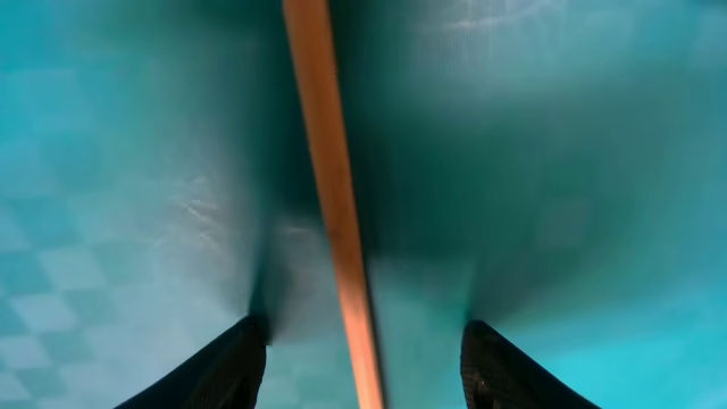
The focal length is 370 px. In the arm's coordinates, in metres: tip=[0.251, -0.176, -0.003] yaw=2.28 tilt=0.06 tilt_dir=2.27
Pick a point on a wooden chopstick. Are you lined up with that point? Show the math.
Wooden chopstick: pixel (342, 227)
Going straight down, the gripper lands at: (361, 330)
Error right in the picture ≈ -0.005 m
Error up in the picture ≈ 0.032 m
Picture right, in the arm's axes = (cos(yaw), sin(yaw)) = (cos(2.28), sin(2.28)) = (-0.651, 0.759)
Picture up, in the arm's axes = (-sin(yaw), cos(yaw)) = (-0.759, -0.651)
Move = error right · picture right + error up · picture up = -0.005 · (-0.651, 0.759) + 0.032 · (-0.759, -0.651) = (-0.021, -0.025) m
New position = tip + move = (0.251, -0.176) + (-0.021, -0.025) = (0.230, -0.201) m
Length of the move = √((-0.021)² + (-0.025)²) = 0.033 m
Lined up (within 0.02 m)? 0.033 ≥ 0.02, so no
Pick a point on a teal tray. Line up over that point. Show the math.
Teal tray: pixel (568, 169)
Going straight down, the gripper lands at: (361, 330)
Error right in the picture ≈ 0.044 m
Error up in the picture ≈ 0.045 m
Picture right, in the arm's axes = (cos(yaw), sin(yaw)) = (cos(2.28), sin(2.28)) = (-0.651, 0.759)
Picture up, in the arm's axes = (-sin(yaw), cos(yaw)) = (-0.759, -0.651)
Move = error right · picture right + error up · picture up = 0.044 · (-0.651, 0.759) + 0.045 · (-0.759, -0.651) = (-0.063, 0.004) m
New position = tip + move = (0.251, -0.176) + (-0.063, 0.004) = (0.188, -0.172) m
Length of the move = √((-0.063)² + 0.004²) = 0.063 m
Already lined up (within 0.02 m)? 0.063 ≥ 0.02, so no
